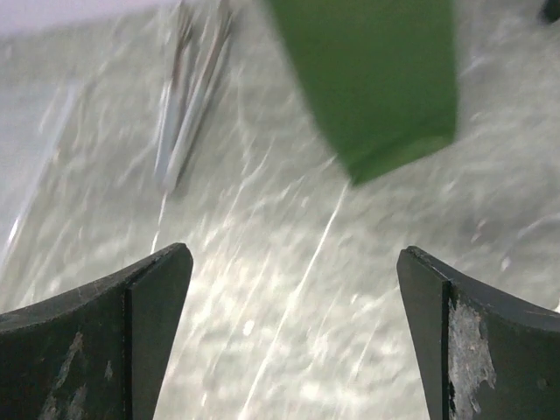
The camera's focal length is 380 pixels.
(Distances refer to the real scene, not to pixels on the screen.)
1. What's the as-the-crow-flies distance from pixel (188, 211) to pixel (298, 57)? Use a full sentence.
In the real scene, pixel (188, 211) and pixel (298, 57) are separated by 24.2 cm, point to point.
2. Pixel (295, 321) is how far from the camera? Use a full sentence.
The camera is separated from pixel (295, 321) by 33.3 cm.
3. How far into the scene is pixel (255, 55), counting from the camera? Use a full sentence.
Along the camera's viewing axis, pixel (255, 55) is 49.6 cm out.
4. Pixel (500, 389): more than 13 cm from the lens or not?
Nope
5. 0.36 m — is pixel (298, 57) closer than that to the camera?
Yep
